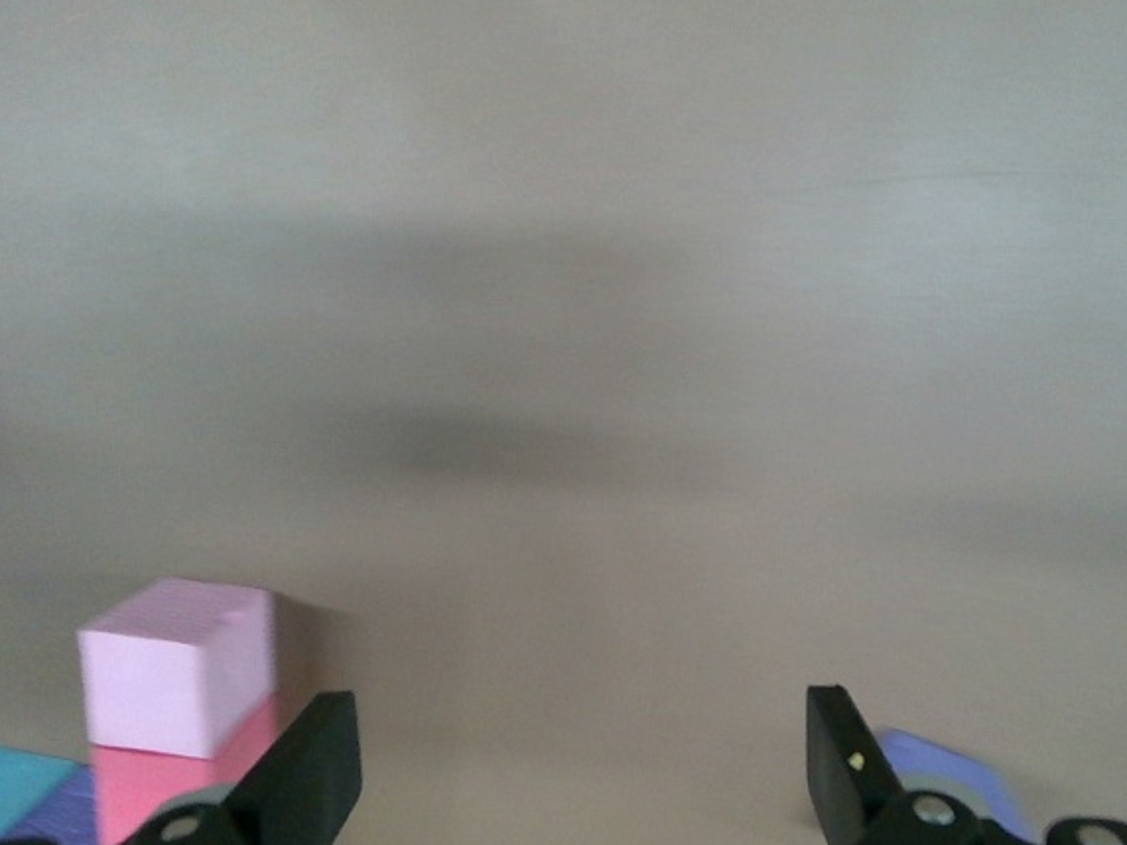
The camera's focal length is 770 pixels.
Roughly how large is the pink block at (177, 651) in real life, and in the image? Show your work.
Actual size ≈ 9.0 cm
Endpoints: (177, 580), (177, 755)
Size in the image = 755 - 580 = 175 px
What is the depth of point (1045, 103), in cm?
32.8
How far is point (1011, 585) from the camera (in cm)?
38.0
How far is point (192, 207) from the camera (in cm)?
36.8
